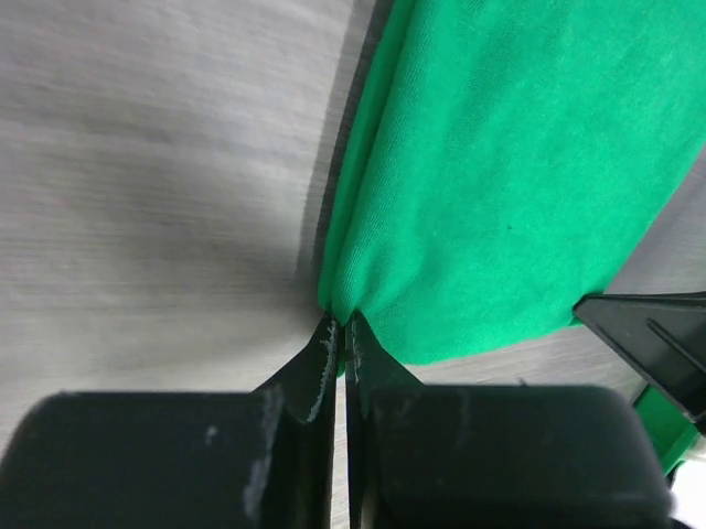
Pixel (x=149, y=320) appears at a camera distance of 0.116 metres.
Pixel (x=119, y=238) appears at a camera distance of 0.101 metres.
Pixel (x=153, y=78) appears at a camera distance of 0.089 metres.
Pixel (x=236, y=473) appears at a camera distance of 0.030 metres.
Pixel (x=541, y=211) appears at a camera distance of 0.172 metres.
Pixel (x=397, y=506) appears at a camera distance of 0.030 metres.
